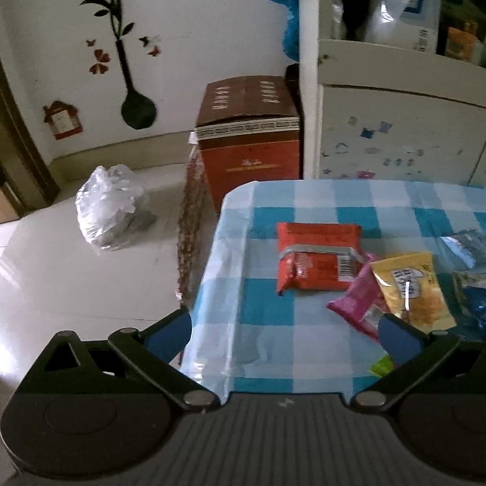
Operator: Real-world size check: the red snack packet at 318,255 or the plastic bag at 110,202, which is smaller?
Robot: the red snack packet
Operator: Horizontally in the photo, is the path from the plastic bag at 110,202 to the box at 247,128 to the right or to the left?
Robot: right
Operator: Should the red snack packet go down or up in the frame in order to reach the box at 247,128?
Robot: up
Operator: To get the plastic bag at 110,202 over to the red snack packet, would it have to go right or left in the image?
Robot: right
Operator: Compared with the red snack packet, is the box at 247,128 farther from the camera or closer to it?
Robot: farther
Operator: So to get the plastic bag at 110,202 to the red snack packet, are we moving it closer to the camera or farther from the camera?
Robot: closer
Operator: Toward the box at 247,128, does the plastic bag at 110,202 need to move up or down in the image?
Robot: up
